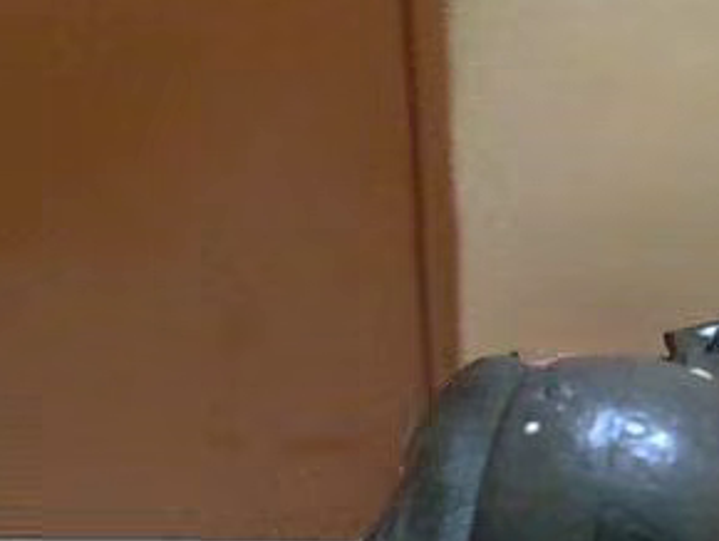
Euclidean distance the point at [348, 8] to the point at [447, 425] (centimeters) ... 90.8
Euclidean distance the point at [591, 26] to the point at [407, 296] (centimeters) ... 33.8
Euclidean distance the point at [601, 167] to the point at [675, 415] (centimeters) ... 94.1
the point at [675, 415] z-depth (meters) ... 0.061
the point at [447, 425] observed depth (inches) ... 3.1
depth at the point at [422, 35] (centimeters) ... 94.7
